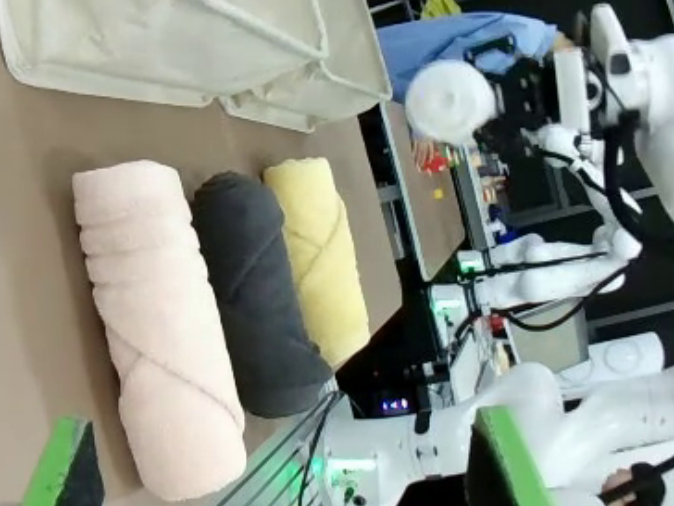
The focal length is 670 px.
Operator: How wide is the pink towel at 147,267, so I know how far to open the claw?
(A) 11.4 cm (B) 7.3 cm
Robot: B
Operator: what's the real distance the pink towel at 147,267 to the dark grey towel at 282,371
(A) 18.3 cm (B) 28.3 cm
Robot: A
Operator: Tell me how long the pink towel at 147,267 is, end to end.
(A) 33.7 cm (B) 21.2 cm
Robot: B
